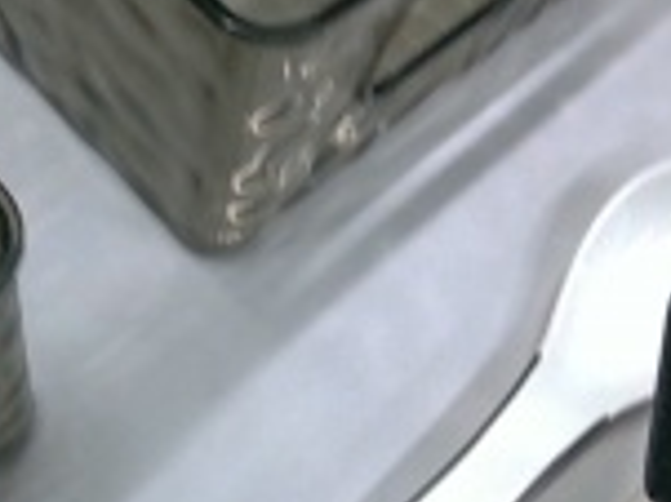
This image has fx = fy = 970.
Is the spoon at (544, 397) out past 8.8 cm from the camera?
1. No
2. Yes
2

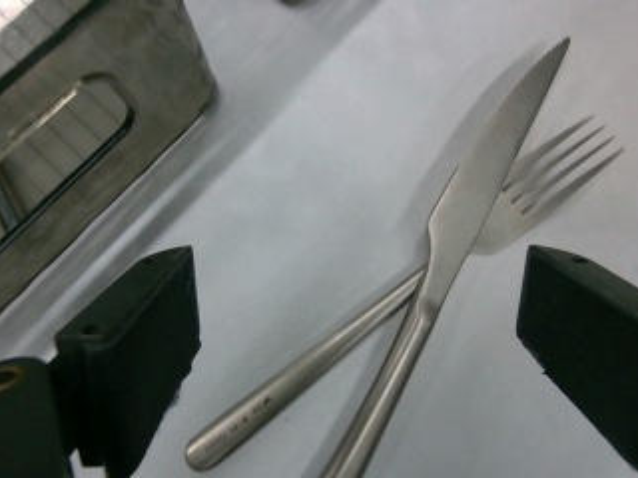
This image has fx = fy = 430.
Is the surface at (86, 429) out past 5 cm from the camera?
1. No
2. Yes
2

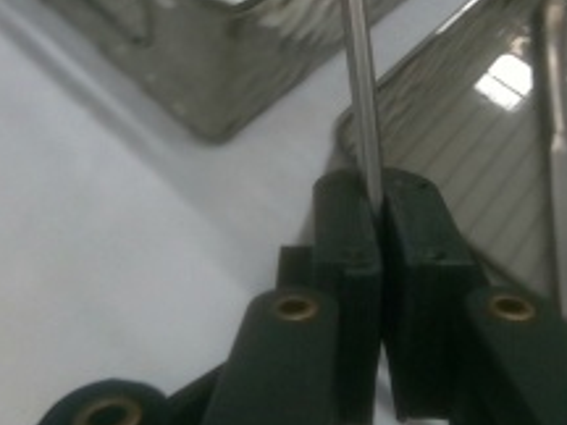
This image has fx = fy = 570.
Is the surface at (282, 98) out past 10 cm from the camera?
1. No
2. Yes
2

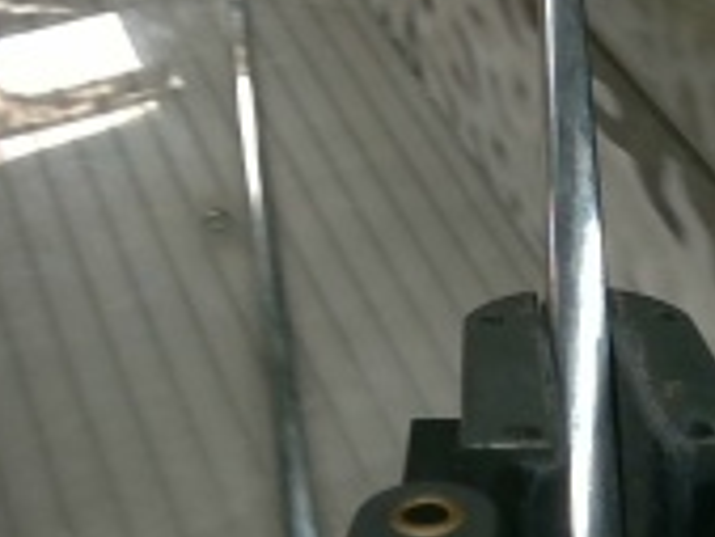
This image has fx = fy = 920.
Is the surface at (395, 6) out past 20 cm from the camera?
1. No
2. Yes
2

